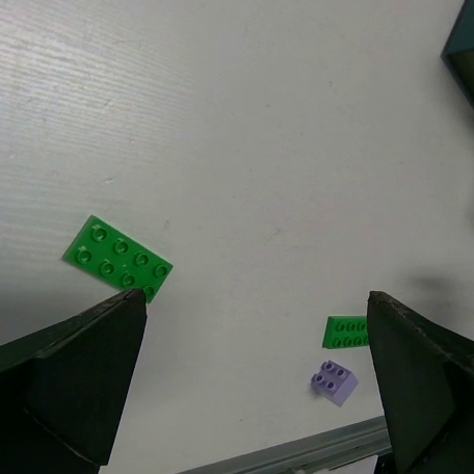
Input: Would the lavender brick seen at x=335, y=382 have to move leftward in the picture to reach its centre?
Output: Yes
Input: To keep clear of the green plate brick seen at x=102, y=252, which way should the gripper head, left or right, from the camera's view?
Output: Right
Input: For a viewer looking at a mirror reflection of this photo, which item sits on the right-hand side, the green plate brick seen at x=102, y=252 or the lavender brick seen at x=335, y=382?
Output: The green plate brick
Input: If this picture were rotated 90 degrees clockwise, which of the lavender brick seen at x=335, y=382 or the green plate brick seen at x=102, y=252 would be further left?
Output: The lavender brick
